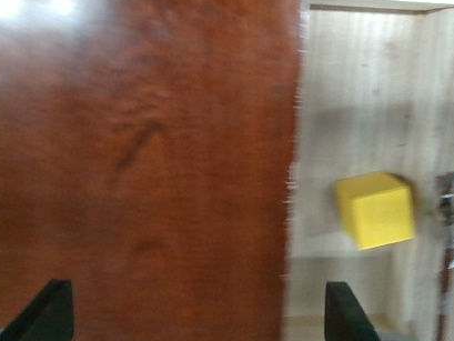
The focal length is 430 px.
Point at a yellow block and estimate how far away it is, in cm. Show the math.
Location: (373, 200)
Opposite edges: (369, 173), (383, 244)
Size in the image = √((383 - 369)² + (244 - 173)²) = 72 px
True size ≈ 6.4 cm
Depth = focal length · true size / size in the image = 430 · 6.4 / 72 = 38.2 cm
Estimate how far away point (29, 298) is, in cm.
32.4
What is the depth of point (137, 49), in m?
0.288
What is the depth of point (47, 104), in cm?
29.4
